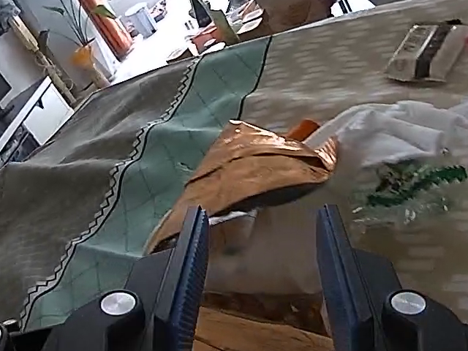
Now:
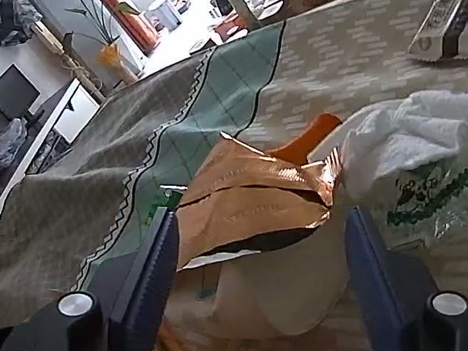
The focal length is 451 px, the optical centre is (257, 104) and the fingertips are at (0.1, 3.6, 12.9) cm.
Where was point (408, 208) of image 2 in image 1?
[384, 194]
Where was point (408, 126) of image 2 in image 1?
[393, 127]
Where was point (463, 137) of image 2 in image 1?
[438, 145]
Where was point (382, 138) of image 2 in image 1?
[369, 134]
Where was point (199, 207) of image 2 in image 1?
[210, 179]
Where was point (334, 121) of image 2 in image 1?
[315, 125]
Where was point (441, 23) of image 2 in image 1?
[416, 47]
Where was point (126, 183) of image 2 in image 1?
[112, 174]
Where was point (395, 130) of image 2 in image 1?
[381, 129]
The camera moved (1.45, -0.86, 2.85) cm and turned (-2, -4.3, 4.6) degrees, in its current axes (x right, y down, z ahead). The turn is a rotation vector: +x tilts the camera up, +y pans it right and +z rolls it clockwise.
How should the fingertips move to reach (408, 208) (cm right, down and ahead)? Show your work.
Match in image 1: (384, 194)
Lens distortion: large, but it has little effect on this depth
With the camera's turn undone = (384, 194) rotated by (2, 4.3, -4.6) degrees = (427, 168)
Parallax in y = 168 - 208 = -40 px
Pixels from centre = 168 - 104 = 64 px
Depth = (focal length * move down - pixels from centre * move ahead) / parallax = (451 * (-0.86) - 64 * 2.85) / (-40) = (-387.86 - 182.4) / (-40) = -570.26 / (-40) = 14.3 cm
Right of the camera ~ 5.0 cm
Down from the camera ~ 3.5 cm
Offset = (right, down, depth) - fingertips = (5.0, 3.5, 14.3) - (0.1, 3.6, 12.9) = (4.9, -0.1, 1.4) cm
Is that point where the fingertips would close? maybe
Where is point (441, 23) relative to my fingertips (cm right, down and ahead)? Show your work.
Match in image 1: (416, 47)
Lens distortion: too large to triangulate
Estimated depth ~ 25.1 cm
Right of the camera ~ 11.0 cm
Down from the camera ~ -4.9 cm
Offset = (right, down, depth) - fingertips = (11.0, -4.9, 25.1) - (0.1, 3.6, 12.9) = (10.9, -8.5, 12.2) cm
Is that point where the fingertips would close? no
